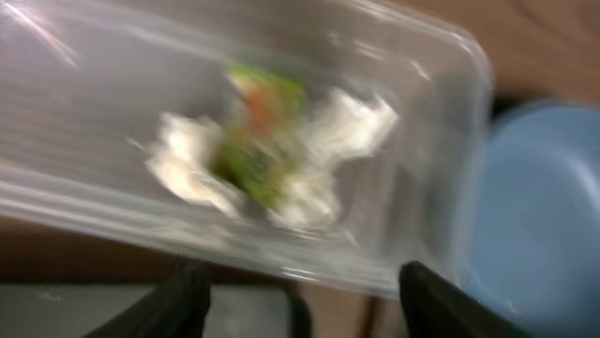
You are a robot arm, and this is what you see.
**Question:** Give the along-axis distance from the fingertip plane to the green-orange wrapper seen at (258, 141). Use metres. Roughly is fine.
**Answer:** About 0.11 metres

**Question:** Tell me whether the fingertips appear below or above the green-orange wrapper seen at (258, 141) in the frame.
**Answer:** Below

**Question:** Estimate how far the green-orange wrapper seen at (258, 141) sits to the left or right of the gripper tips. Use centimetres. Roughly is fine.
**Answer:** 3 centimetres to the left

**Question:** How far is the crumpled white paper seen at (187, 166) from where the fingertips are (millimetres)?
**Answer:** About 130 millimetres

